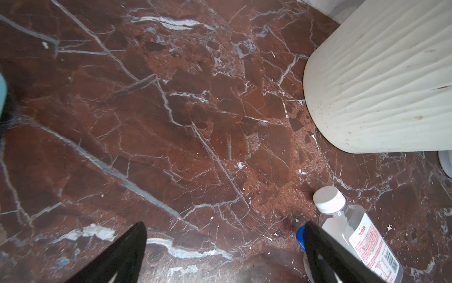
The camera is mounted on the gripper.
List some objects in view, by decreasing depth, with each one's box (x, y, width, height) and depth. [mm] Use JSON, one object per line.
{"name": "white plastic object", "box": [313, 186, 33, 28], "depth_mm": 232}
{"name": "clear plastic bottle", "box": [313, 186, 90, 97], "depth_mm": 226}
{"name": "white ribbed pot", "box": [303, 0, 149, 153], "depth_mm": 186}

